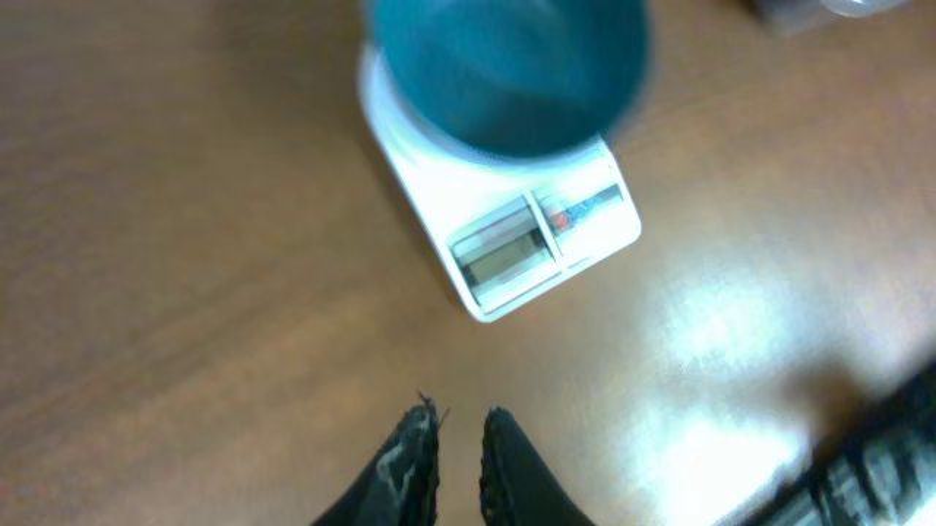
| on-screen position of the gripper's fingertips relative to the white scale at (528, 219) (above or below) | below |
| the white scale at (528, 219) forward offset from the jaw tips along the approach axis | 250 mm |
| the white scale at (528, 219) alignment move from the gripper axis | right 43 mm, down 50 mm |
